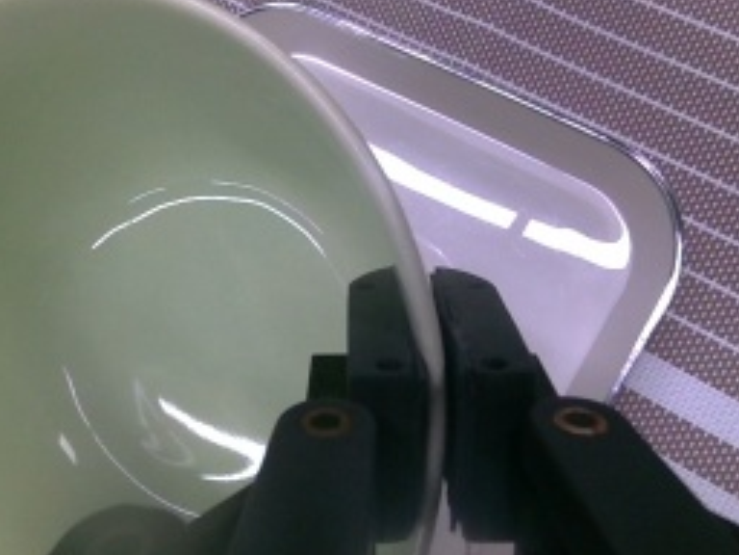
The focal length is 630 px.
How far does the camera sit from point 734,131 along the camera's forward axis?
17.4cm

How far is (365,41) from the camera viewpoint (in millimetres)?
191

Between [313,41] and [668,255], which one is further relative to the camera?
[313,41]

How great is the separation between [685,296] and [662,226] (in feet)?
0.068

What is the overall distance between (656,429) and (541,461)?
0.122m

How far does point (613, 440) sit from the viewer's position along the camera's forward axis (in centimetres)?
6.7

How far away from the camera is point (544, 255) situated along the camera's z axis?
180 mm

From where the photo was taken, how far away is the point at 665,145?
0.177 meters

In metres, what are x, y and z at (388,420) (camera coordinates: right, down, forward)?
(0.002, 0.018, 0.077)

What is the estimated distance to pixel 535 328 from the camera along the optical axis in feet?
0.587

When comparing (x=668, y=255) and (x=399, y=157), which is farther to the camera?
(x=399, y=157)

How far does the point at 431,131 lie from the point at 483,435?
0.128 m

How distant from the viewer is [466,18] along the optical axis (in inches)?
7.52

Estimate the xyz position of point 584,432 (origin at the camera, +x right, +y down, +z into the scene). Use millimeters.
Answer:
(24, 17, 69)

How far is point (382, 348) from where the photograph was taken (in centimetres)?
8.2

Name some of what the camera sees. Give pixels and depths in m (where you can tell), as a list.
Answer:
- pale green bowl (44, 267)
- shiny square tray (601, 244): 0.176 m

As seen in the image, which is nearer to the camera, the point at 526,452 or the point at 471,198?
the point at 526,452

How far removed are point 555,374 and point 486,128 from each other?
74 millimetres
